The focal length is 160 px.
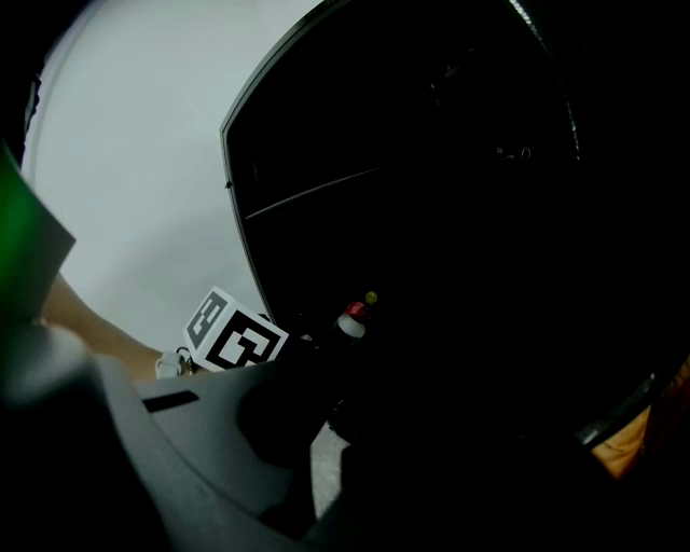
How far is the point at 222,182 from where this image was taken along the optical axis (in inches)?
17.45

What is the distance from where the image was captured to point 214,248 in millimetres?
460

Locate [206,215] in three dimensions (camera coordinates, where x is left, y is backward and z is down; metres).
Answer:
(0.456, -0.424, -0.190)

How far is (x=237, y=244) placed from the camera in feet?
1.710

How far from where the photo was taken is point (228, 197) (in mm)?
468

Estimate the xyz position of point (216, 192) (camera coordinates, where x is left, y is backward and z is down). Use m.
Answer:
(0.437, -0.434, -0.272)

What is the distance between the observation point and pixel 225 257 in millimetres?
494

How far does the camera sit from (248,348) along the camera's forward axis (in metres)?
0.136

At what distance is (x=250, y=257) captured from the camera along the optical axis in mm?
245

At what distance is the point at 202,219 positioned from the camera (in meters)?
0.415

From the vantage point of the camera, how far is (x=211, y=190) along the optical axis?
1.379 ft
